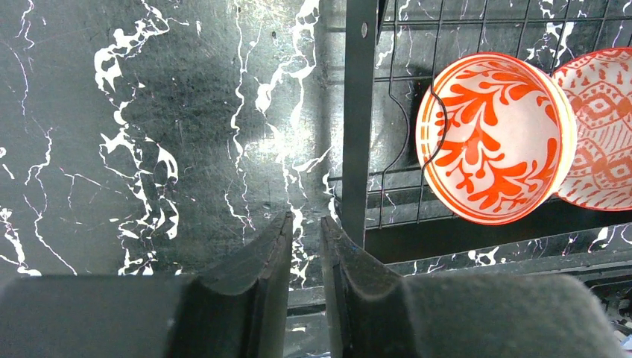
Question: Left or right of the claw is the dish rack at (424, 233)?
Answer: The answer is right.

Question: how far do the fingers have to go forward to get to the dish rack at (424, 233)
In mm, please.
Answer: Close to 74 millimeters.

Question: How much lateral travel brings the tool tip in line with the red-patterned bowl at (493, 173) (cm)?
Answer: Around 13.9 centimeters to the right.

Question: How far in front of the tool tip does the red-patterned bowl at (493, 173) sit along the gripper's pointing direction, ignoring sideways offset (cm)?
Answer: About 7.7 centimeters.

